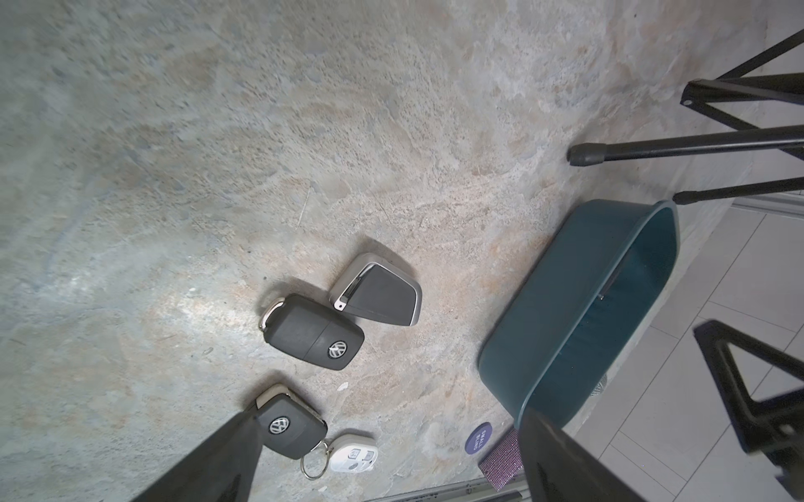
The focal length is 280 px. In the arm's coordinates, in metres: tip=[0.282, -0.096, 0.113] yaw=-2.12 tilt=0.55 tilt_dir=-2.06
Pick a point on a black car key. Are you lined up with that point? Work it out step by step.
Black car key: at (308, 330)
Spot straight below the gripper: (309, 292)
Offset right in the picture: about -0.005 m
Offset up in the picture: about -0.018 m
Picture right, in the arm's axes = (cos(yaw), sin(yaw)) = (cos(-2.12), sin(-2.12)) = (-0.522, -0.853)
Picture up, in the arm's axes = (-sin(yaw), cos(yaw)) = (0.853, -0.522)
Move = offset right * picture right + offset up * picture up = -0.005 * (-0.522, -0.853) + (-0.018) * (0.853, -0.522) = (-0.013, 0.014) m
Goal = tip + move = (0.282, -0.096) + (-0.013, 0.014) = (0.269, -0.082) m
Length of the move = sqrt((-0.013)^2 + 0.014^2) = 0.019 m
Lined up (within 0.02 m)? 0.019 < 0.02, so yes
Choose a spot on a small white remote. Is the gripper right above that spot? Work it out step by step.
Small white remote: at (353, 457)
Spot straight below the gripper: (309, 292)
Offset right in the picture: about 0.016 m
Offset up in the picture: about -0.157 m
Picture right, in the arm's axes = (cos(yaw), sin(yaw)) = (cos(-2.12), sin(-2.12)) = (-0.522, -0.853)
Picture up, in the arm's axes = (-sin(yaw), cos(yaw)) = (0.853, -0.522)
Move = offset right * picture right + offset up * picture up = 0.016 * (-0.522, -0.853) + (-0.157) * (0.853, -0.522) = (-0.142, 0.068) m
Goal = tip + move = (0.282, -0.096) + (-0.142, 0.068) = (0.140, -0.028) m
Length of the move = sqrt((-0.142)^2 + 0.068^2) = 0.157 m
Lined up (within 0.02 m)? 0.157 >= 0.02, so no
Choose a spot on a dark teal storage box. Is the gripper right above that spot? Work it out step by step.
Dark teal storage box: at (593, 286)
Spot straight below the gripper: (309, 292)
Offset right in the picture: about 0.218 m
Offset up in the picture: about -0.032 m, after correcting for the viewing angle (in raw pixels, the point is above the landing spot)
Picture right, in the arm's axes = (cos(yaw), sin(yaw)) = (cos(-2.12), sin(-2.12)) = (-0.522, -0.853)
Picture up, in the arm's axes = (-sin(yaw), cos(yaw)) = (0.853, -0.522)
Move = offset right * picture right + offset up * picture up = 0.218 * (-0.522, -0.853) + (-0.032) * (0.853, -0.522) = (-0.141, -0.169) m
Goal = tip + move = (0.282, -0.096) + (-0.141, -0.169) = (0.141, -0.265) m
Length of the move = sqrt((-0.141)^2 + (-0.169)^2) = 0.220 m
Lined up (within 0.02 m)? 0.220 >= 0.02, so no
